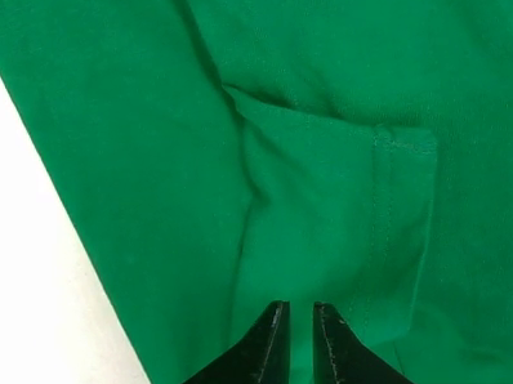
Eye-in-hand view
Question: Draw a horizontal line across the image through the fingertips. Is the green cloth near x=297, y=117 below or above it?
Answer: above

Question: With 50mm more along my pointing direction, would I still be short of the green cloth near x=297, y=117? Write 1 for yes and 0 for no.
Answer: 1

